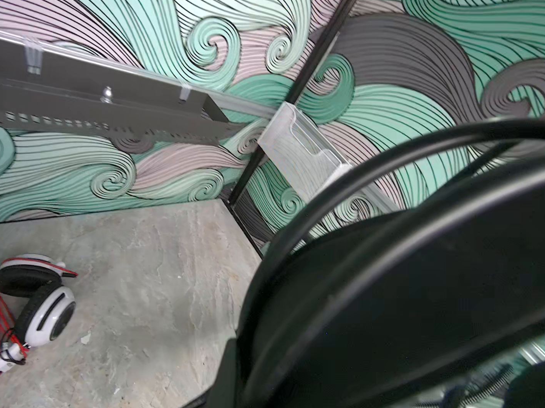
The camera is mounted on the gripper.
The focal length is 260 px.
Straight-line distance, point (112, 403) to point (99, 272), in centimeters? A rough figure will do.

About 26 centimeters.

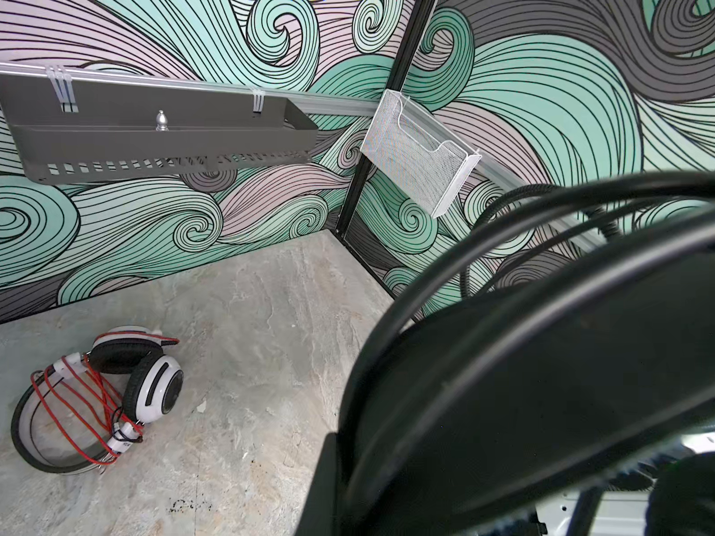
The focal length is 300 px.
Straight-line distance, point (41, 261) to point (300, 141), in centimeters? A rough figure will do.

About 51 centimeters.

